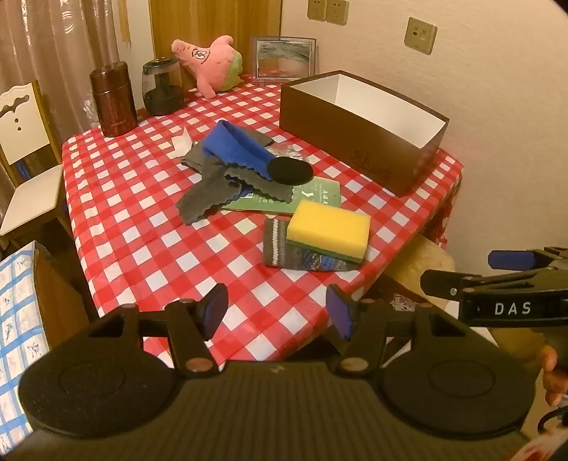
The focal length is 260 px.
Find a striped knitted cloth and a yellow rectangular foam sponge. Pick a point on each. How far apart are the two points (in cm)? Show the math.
Striped knitted cloth: at (284, 250), depth ≈ 36.7 cm
Yellow rectangular foam sponge: at (328, 229), depth ≈ 35.2 cm
Offset in the image plane ≈ 6.7 cm
Depth offset = 36.7 - 35.2 = 1.5 cm
Straight-line distance = √(offset in the image plane² + depth offset²) = √(6.7² + 1.5²) = 6.9 cm
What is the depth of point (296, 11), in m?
0.72
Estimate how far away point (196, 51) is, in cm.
63.7
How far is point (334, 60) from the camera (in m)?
0.74
